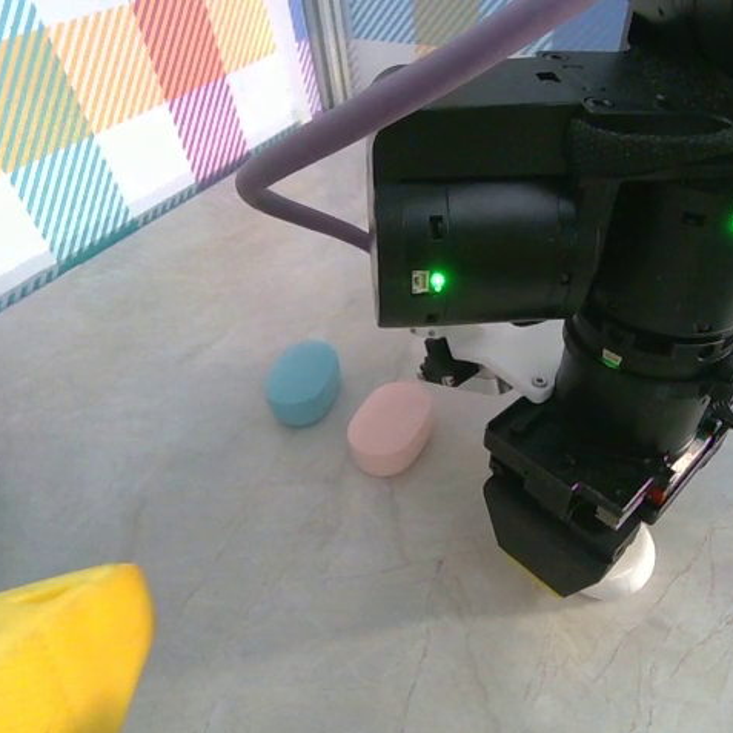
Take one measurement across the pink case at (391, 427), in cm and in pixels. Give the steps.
Actual size: about 4.5 cm
Edge pixels: (359, 406), (422, 448)
Apparent size = sqrt((422 - 359)^2 + (448 - 406)^2) = 76 px
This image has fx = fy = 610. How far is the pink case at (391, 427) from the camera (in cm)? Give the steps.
Distance from the camera = focal length * actual size / apparent size = 610 * 4.5 / 76 = 36.1 cm
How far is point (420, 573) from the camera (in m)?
0.302
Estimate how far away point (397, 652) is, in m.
0.274
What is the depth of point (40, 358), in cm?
43.8
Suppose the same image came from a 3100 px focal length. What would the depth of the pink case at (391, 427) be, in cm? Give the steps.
Distance from the camera = focal length * actual size / apparent size = 3100 * 4.5 / 76 = 183.6 cm
